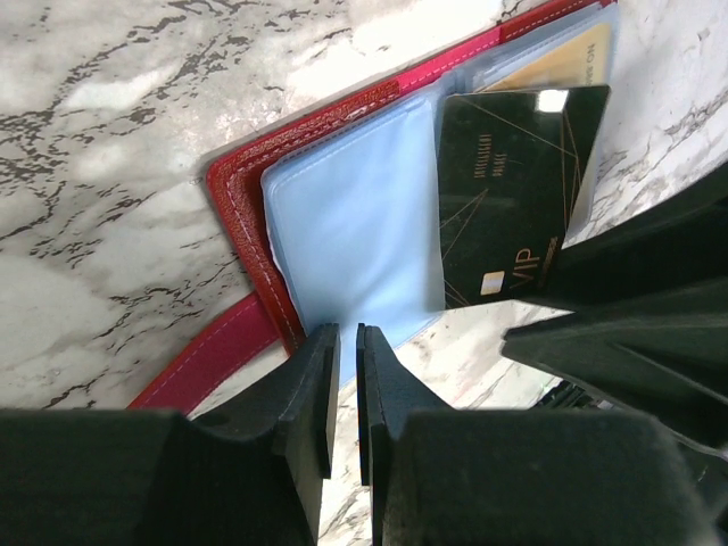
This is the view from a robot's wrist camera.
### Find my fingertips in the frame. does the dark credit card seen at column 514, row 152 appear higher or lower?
Higher.

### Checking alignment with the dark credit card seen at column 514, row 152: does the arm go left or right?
Right.

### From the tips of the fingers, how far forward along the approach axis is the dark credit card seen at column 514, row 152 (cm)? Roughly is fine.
~4 cm.

